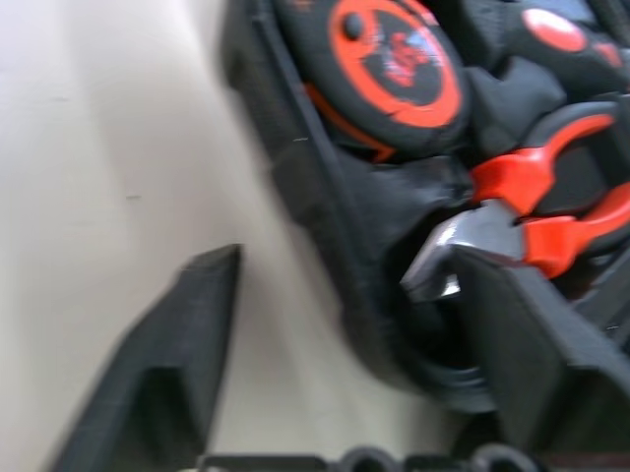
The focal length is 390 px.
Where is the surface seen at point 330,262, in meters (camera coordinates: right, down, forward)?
(0.004, 0.006, 0.100)

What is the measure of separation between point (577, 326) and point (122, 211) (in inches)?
3.89

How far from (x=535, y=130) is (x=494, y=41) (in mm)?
36

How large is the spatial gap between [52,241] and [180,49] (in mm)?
66

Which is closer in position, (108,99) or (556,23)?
(108,99)

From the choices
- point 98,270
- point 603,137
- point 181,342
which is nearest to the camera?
point 181,342

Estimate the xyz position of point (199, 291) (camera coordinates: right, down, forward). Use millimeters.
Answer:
(-22, 10, 77)

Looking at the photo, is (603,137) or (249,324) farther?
(603,137)

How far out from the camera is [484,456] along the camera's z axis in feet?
0.19

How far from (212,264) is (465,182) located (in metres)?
0.08

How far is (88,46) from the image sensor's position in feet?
0.34

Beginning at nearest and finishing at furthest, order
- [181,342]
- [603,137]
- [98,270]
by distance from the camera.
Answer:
[181,342]
[98,270]
[603,137]

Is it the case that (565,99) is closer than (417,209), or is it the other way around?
(417,209)

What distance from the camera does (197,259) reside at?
0.314 ft

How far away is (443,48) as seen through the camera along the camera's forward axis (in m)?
0.12

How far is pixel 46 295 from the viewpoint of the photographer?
3.34 inches

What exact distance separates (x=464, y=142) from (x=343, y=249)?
0.219 feet

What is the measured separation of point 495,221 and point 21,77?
133 millimetres

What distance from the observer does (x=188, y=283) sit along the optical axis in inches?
3.17

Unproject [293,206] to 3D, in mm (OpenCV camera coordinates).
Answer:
(-5, -9, 105)

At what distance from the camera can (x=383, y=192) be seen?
102 mm

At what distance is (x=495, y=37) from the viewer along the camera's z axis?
0.14 m

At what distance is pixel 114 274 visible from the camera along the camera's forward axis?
0.09 meters
